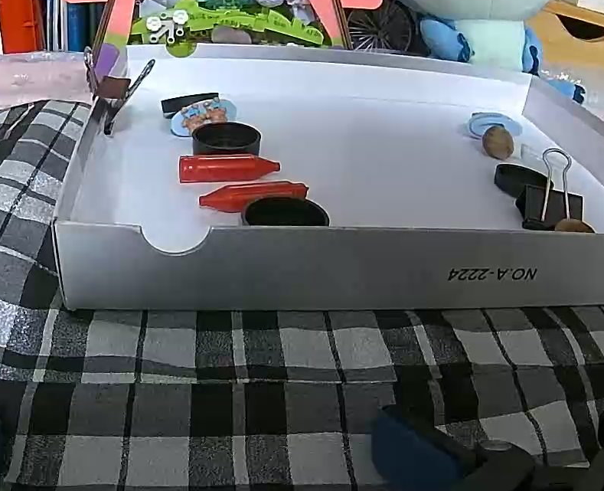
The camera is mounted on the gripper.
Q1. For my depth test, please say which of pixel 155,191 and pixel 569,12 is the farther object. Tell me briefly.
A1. Depth comparison of pixel 155,191 and pixel 569,12: the farther is pixel 569,12.

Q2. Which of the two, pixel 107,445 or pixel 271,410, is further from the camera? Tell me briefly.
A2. Seen from the camera, of pixel 107,445 and pixel 271,410 the further one is pixel 271,410.

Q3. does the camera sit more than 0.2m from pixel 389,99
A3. yes

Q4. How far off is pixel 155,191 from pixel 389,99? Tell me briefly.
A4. Pixel 155,191 lies at a distance from pixel 389,99 of about 0.192m.

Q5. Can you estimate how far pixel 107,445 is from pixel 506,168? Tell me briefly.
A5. A straight line from pixel 506,168 to pixel 107,445 would be 0.243m long.

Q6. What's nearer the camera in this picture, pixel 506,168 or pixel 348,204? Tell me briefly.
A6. Between pixel 506,168 and pixel 348,204, the one closer to the camera is pixel 348,204.

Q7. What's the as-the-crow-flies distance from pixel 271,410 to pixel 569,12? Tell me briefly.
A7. The estimated distance from pixel 569,12 to pixel 271,410 is 0.497m.

